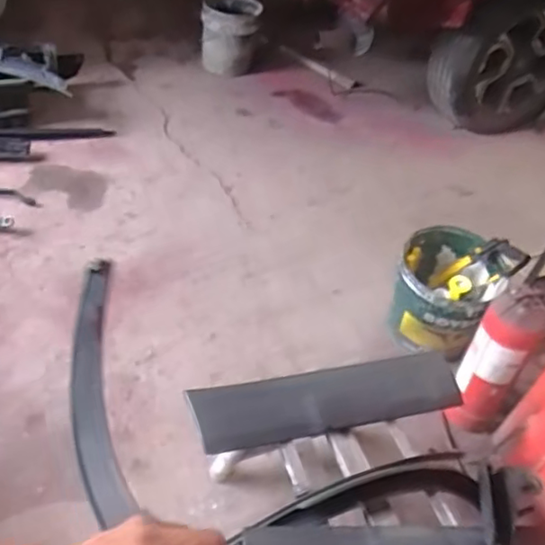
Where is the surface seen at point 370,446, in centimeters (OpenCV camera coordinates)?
(25.0, 44.5, 160.1)

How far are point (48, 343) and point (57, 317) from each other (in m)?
0.085

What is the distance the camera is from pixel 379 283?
6.518 ft

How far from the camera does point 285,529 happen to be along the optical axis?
111.2cm

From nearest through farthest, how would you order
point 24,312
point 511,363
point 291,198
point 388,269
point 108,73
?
1. point 511,363
2. point 24,312
3. point 388,269
4. point 291,198
5. point 108,73

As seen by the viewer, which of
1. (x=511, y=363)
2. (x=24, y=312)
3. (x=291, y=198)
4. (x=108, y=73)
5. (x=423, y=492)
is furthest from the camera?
(x=108, y=73)

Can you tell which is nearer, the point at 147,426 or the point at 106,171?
the point at 147,426

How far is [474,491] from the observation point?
4.101ft

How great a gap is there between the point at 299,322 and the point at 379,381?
634mm

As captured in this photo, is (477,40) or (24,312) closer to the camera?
(24,312)

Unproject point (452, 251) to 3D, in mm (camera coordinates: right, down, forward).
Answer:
(524, -65, 1808)

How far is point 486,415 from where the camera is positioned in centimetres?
166.1

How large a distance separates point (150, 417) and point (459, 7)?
1.931 metres

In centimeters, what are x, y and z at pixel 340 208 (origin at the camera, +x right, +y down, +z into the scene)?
(24.8, -24.0, 224.6)

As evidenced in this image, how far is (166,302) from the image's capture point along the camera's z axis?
1.872 meters

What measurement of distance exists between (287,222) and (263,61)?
913 mm

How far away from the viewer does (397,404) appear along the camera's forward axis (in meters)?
1.294

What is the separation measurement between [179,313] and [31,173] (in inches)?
31.72

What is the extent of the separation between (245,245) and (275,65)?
1.043m

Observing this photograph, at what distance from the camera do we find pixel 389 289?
196.7cm

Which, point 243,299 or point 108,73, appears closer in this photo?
point 243,299

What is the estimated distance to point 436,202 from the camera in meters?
2.302

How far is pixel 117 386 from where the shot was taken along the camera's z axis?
5.372 ft
